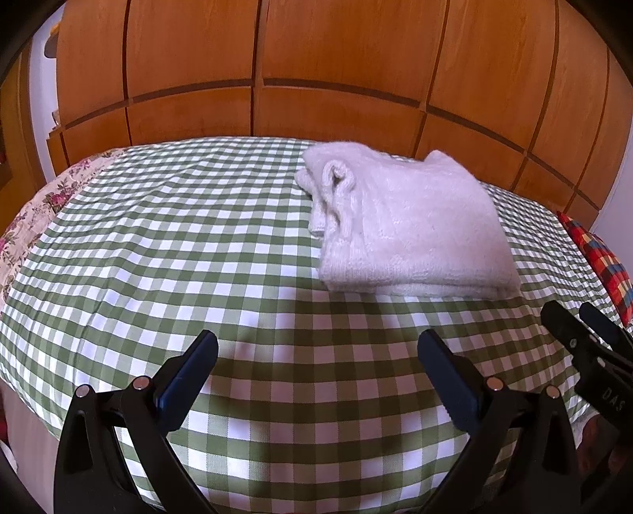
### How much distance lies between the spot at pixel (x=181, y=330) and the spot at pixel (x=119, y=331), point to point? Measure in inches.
2.5

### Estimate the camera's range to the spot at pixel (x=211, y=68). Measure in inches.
15.2

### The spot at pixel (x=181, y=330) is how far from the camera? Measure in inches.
6.7

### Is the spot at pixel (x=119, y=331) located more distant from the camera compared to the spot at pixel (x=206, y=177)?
no

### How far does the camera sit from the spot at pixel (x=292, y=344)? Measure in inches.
6.8

